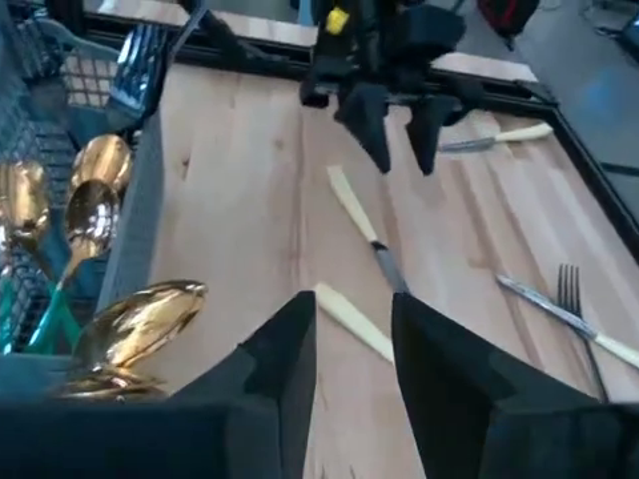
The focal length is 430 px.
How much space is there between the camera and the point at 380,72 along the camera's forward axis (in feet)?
1.313

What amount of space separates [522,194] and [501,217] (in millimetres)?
65

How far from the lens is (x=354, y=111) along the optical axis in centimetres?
40.5

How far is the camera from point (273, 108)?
571mm

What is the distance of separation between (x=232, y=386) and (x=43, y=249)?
0.256m

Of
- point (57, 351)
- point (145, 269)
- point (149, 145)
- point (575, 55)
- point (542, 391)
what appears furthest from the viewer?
point (575, 55)

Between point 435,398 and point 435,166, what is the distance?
1.680 ft

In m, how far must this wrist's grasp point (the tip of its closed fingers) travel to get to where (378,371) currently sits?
0.272

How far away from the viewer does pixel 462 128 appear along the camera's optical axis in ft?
2.070

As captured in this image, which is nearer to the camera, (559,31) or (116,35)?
(116,35)

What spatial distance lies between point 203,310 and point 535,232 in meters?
0.392

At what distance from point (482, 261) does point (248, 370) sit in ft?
1.452

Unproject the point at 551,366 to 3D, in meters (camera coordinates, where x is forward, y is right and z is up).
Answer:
(0.399, 0.214, -0.117)

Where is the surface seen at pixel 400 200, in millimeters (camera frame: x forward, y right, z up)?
(505, 94, 46)

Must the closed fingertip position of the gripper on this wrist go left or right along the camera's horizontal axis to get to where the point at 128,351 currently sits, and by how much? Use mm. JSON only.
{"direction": "left", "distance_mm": 94}

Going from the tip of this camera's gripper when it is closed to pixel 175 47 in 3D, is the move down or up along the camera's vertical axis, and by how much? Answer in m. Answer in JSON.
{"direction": "up", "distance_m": 0.154}

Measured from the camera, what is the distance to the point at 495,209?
52.8cm

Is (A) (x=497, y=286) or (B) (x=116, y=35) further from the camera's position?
(B) (x=116, y=35)

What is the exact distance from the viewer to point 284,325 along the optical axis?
8.4 centimetres

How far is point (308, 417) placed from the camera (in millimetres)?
85

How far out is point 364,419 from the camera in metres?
0.334

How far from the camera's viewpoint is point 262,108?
56.6 centimetres

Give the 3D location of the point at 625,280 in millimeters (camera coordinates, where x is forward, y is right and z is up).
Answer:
(490, 347, -46)

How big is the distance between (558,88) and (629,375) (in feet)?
8.308

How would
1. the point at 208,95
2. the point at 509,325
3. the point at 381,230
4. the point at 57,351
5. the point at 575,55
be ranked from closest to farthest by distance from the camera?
the point at 57,351 < the point at 509,325 < the point at 381,230 < the point at 208,95 < the point at 575,55

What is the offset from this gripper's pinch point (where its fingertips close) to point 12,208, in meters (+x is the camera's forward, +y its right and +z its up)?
(0.137, -0.187, 0.036)
